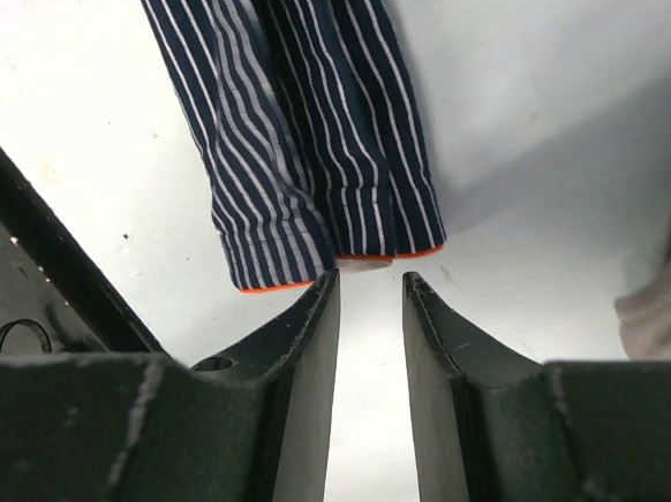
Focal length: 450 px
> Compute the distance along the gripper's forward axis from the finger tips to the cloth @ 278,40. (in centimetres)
Roughly 7 cm ahead of the tips.
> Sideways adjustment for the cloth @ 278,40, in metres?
My estimate is 0.03 m left.
